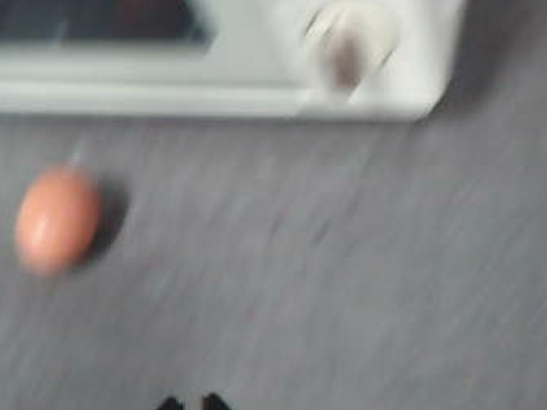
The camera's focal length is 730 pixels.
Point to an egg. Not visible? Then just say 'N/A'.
(54, 222)
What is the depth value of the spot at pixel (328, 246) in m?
0.362
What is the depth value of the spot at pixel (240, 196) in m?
0.394
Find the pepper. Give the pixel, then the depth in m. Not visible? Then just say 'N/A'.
N/A
